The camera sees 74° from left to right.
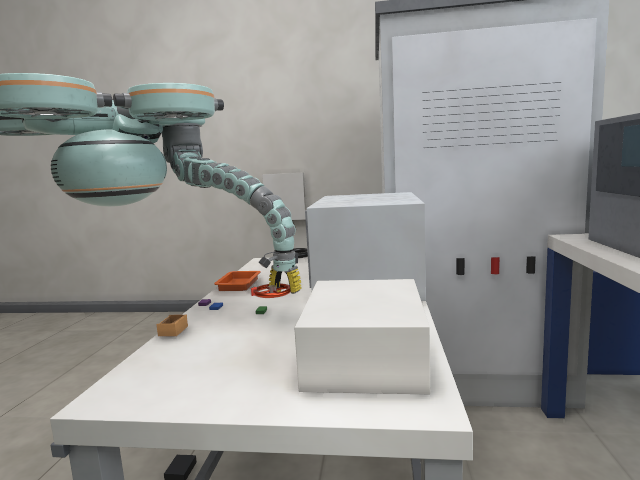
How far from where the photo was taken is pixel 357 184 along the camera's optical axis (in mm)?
3630

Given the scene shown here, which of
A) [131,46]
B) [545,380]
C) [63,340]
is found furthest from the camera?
[131,46]

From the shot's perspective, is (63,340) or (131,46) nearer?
(63,340)

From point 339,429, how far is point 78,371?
8.649ft

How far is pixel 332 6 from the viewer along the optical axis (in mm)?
3403

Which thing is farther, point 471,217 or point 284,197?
point 284,197

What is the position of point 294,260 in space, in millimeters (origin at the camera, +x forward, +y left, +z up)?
(1345, 81, -65)

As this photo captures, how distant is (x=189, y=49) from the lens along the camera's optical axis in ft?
11.83

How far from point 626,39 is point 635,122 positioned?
2.39m

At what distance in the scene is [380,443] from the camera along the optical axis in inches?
31.07

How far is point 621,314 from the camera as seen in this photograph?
233.6 centimetres

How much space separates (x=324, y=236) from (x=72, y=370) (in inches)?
90.89

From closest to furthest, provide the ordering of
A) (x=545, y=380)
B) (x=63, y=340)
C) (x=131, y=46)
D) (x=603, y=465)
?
(x=603, y=465)
(x=545, y=380)
(x=63, y=340)
(x=131, y=46)

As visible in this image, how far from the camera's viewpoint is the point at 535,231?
1970 millimetres

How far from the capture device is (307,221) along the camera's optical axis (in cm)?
147.8

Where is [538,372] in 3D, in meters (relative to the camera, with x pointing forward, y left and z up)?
(2.087, -1.073, -0.651)

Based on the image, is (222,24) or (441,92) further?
(222,24)

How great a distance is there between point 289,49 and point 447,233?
7.551 ft

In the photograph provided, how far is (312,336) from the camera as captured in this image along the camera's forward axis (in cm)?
89.7

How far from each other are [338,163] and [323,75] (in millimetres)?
726

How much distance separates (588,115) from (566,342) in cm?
102.4

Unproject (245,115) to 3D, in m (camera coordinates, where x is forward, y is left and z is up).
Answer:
(3.646, 0.639, 1.068)

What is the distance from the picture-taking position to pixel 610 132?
160.7 centimetres
